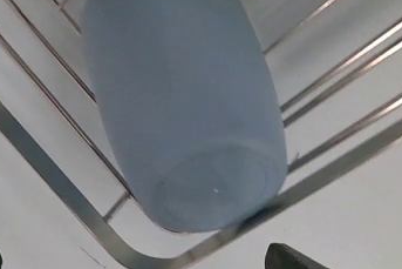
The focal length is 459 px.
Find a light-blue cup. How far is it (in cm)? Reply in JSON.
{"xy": [183, 90], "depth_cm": 15.6}
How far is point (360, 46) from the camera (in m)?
0.231
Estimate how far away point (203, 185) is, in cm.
15.5
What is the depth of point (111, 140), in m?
0.178
